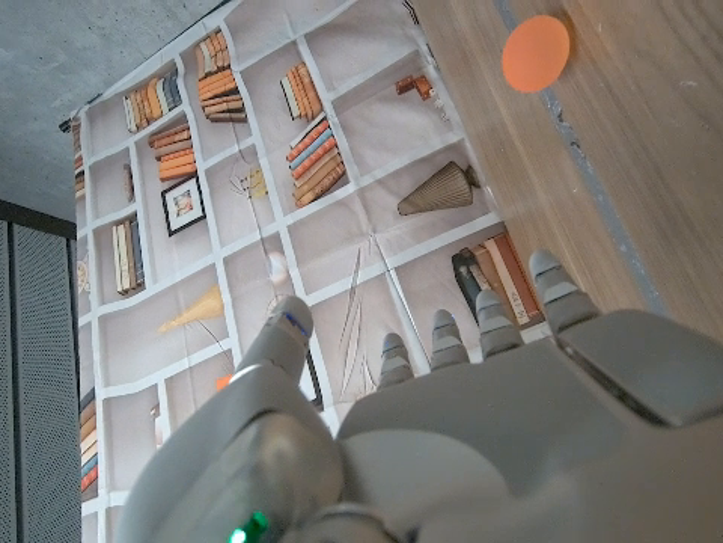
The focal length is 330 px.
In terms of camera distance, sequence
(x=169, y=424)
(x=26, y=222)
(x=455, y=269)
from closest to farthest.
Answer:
(x=455, y=269), (x=169, y=424), (x=26, y=222)

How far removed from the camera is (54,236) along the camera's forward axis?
1.374 meters

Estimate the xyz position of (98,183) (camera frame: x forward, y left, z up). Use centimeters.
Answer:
(80.7, 59.7, 18.2)

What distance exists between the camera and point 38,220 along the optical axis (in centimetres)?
132.7

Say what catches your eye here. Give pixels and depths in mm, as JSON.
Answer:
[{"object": "orange cap", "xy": [538, 53], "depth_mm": 225}]

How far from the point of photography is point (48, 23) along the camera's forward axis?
34.33 inches

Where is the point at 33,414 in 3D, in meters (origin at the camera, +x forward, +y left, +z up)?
(1.120, 1.052, -0.425)

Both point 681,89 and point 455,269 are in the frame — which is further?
point 455,269

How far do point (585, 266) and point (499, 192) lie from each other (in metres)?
0.207

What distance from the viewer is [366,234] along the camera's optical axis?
557 mm

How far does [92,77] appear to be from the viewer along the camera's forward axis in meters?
0.993

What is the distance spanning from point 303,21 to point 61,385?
1.342m

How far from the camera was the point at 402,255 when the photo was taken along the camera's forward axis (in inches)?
20.81

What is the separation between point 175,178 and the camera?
0.727 metres

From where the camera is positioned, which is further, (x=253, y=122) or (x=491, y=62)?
(x=253, y=122)

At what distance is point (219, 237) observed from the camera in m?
0.649

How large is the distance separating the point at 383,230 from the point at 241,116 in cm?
40.0

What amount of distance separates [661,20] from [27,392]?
1.630 m
